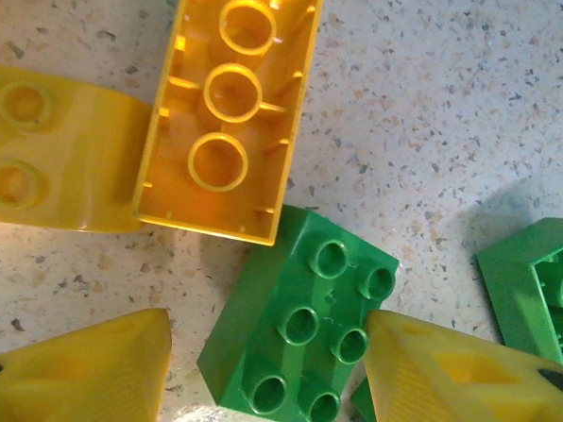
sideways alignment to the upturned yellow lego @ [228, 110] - 0.9 centimeters left
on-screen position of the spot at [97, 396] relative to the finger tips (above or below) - below
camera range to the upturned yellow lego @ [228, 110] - 8.8 centimeters
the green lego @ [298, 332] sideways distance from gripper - 0.7 centimeters right
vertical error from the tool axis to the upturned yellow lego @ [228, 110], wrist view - 5.1 centimeters up
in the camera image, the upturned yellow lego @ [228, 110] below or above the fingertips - above
